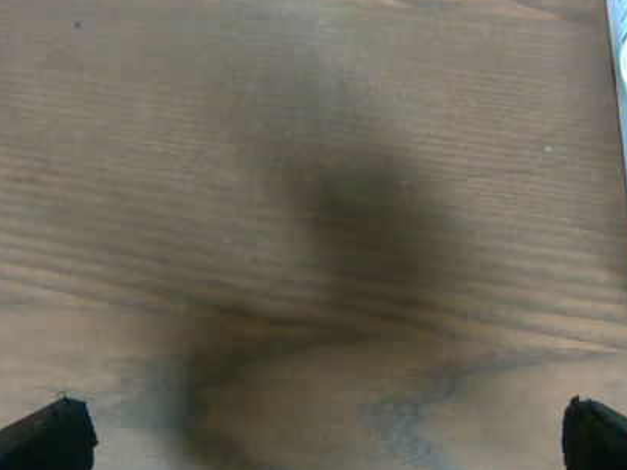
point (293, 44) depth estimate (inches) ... 10.4
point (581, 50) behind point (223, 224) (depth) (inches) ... 1.7
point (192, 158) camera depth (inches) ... 9.4
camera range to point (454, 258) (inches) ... 8.9
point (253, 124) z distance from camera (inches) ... 9.7
